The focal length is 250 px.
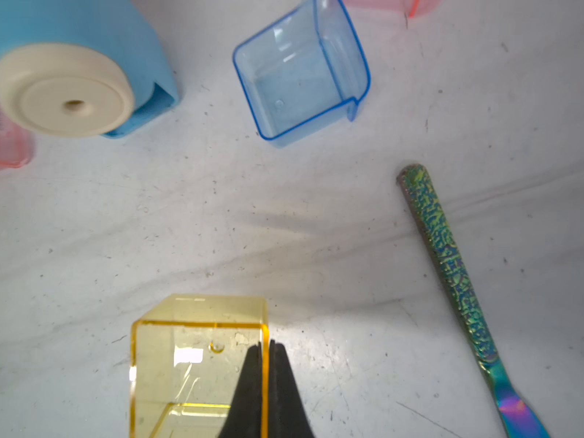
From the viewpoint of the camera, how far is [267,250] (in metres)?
0.152

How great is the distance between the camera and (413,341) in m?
0.147

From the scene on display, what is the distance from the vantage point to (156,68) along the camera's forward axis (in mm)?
130

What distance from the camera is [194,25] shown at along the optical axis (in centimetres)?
15.4

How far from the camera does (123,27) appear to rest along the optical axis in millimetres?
107

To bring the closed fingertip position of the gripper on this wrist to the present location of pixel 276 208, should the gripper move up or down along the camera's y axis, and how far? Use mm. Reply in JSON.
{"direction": "up", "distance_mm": 57}

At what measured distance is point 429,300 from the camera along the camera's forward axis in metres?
0.146

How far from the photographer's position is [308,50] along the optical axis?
14.9 cm

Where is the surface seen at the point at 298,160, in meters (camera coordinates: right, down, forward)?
(0.003, -0.033, 0.150)

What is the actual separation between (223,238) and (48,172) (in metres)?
0.143

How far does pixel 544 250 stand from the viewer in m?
0.142

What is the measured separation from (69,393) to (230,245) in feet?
0.532

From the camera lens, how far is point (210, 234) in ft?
0.508

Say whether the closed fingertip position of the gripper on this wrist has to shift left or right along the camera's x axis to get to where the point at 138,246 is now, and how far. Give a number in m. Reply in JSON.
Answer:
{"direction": "left", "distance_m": 0.096}

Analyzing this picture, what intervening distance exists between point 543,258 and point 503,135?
0.063 metres

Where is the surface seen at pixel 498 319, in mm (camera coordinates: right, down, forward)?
(109, 50, 144)

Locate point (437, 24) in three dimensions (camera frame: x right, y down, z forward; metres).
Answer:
(0.079, -0.100, 0.144)

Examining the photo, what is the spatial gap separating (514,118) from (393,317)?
118 millimetres

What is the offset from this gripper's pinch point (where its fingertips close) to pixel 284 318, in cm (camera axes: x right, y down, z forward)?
(0.5, 0.7, 5.7)

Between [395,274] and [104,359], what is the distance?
0.665ft

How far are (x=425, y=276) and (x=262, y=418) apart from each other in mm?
116

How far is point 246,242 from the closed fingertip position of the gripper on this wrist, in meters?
0.072
